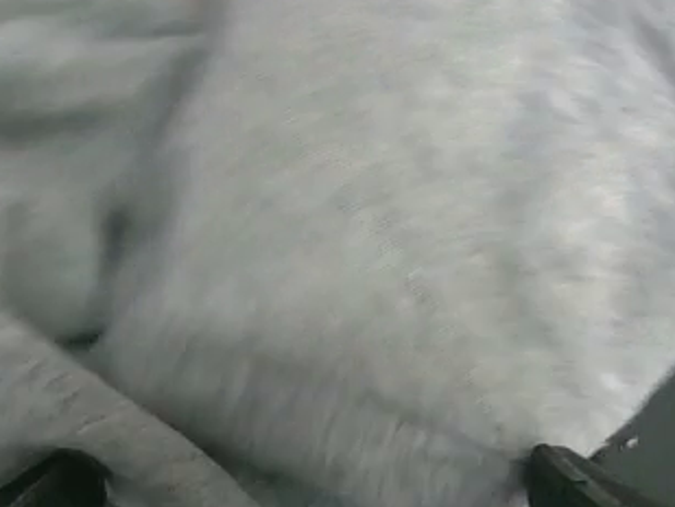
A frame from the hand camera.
Seen from the camera, pixel <660, 405> lies at a depth of 188 mm.
The distance from pixel <411, 202> to pixel <317, 385> is 36 mm.
Pixel <455, 252> appears at a camera distance of 153 mm.
The camera is separated from pixel <348, 123> by 153 mm.
Taking depth into account, pixel <75, 199> and pixel <455, 252> are 69 mm apart.
